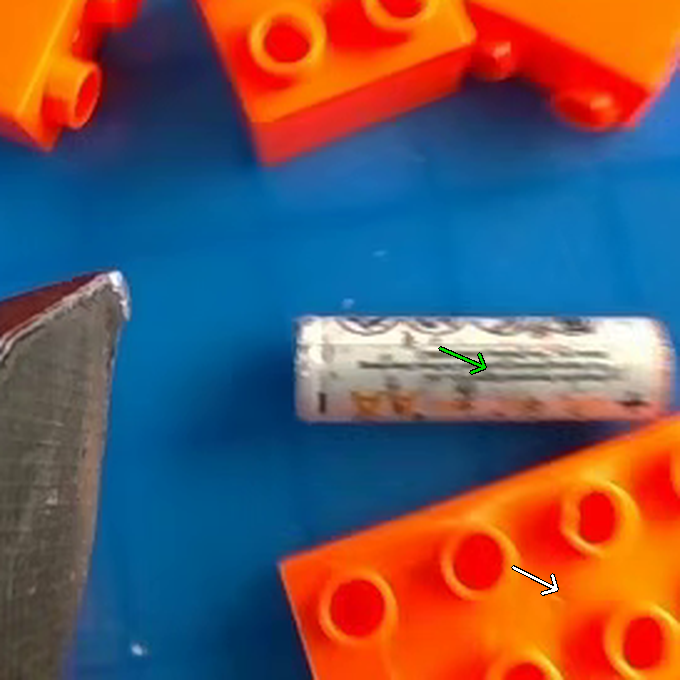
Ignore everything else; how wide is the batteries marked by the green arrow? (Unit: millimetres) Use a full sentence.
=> The width across the batteries marked by the green arrow works out to 13 millimeters.
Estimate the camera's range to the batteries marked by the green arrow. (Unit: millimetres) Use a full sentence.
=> From where the picture was taken, the batteries marked by the green arrow is about 121 millimeters away.
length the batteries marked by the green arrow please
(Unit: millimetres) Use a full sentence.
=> The true length of the batteries marked by the green arrow, not its pixel size, is 47 millimeters.
